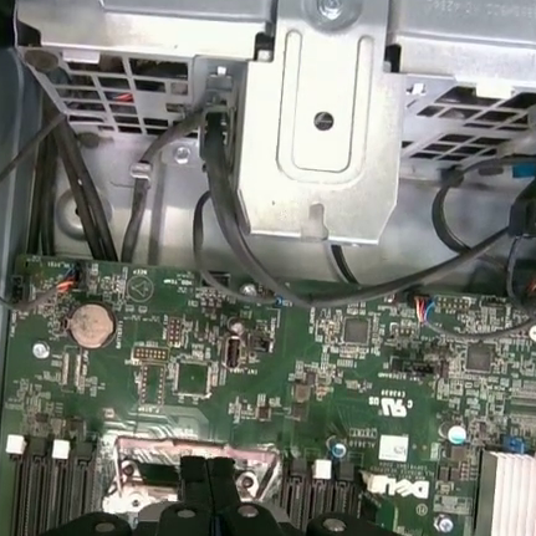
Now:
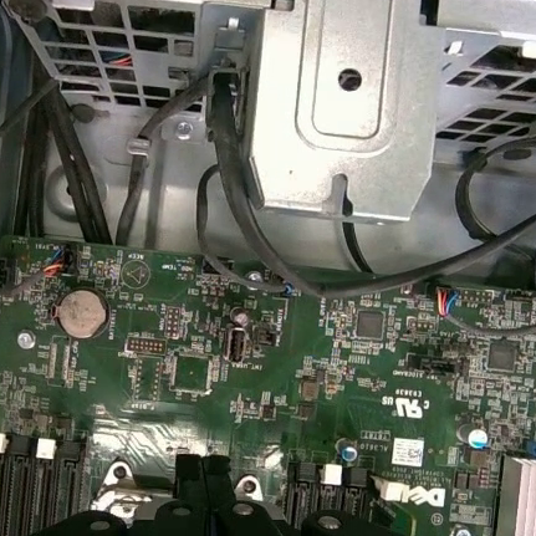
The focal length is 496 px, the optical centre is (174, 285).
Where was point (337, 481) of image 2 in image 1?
[327, 476]
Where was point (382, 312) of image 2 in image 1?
[367, 319]
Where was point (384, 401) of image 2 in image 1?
[371, 401]
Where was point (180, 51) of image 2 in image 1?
[177, 90]
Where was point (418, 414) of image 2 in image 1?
[402, 413]
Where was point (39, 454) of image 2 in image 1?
[54, 454]
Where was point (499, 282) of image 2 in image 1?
[475, 289]
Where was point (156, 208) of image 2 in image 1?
[157, 226]
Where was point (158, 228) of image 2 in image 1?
[160, 244]
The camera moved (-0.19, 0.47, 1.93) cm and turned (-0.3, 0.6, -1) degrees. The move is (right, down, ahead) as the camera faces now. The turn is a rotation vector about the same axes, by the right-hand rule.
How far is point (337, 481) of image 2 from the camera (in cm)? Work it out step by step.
In image 1: (327, 476)
Lens distortion: small
Corrected for the turn = (327, 476) rotated by (0.3, -0.6, 1) degrees = (318, 475)
Disparity in x = 318 - 337 = -19 px
Pixels from centre = 318 - 174 = 144 px
Depth = (focal length * move right - pixels from centre * move ahead) / disparity = (496 * (-0.19) - 144 * 1.93) / (-19) = (-94.24 - 277.92) / (-19) = -372.16 / (-19) = 19.6 cm
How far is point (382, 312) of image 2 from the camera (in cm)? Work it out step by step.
In image 1: (367, 319)
Lens distortion: small
Corrected for the turn = (367, 319) rotated by (0.3, -0.6, 1) degrees = (360, 320)
Disparity in x = 360 - 382 = -22 px
Pixels from centre = 360 - 174 = 186 px
Depth = (focal length * move right - pixels from centre * move ahead) / disparity = (496 * (-0.19) - 186 * 1.93) / (-22) = (-94.24 - 358.98) / (-22) = -453.22 / (-22) = 20.6 cm
